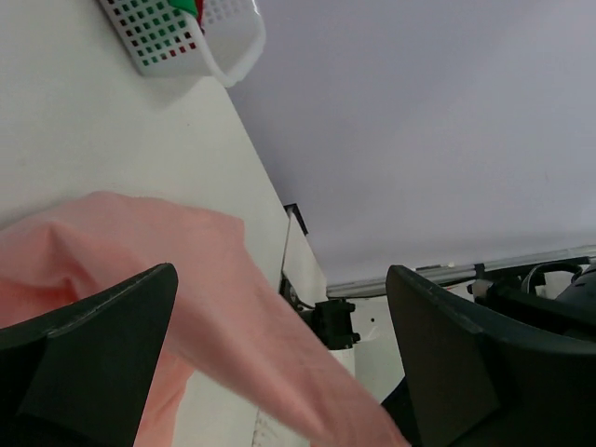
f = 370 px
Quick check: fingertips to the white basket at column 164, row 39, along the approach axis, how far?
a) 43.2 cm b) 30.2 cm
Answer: b
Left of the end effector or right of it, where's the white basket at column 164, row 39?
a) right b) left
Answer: b
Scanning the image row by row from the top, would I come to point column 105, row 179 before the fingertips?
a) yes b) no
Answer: a
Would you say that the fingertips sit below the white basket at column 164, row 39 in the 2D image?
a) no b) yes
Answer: b
